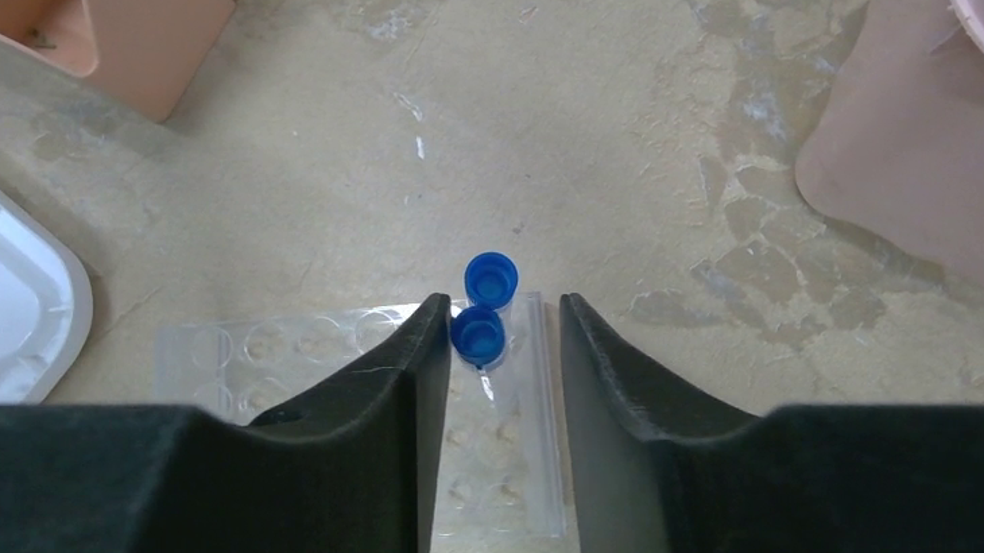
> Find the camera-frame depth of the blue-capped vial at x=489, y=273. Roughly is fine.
about 5 in
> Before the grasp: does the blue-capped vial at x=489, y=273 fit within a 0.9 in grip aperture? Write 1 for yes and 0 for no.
1
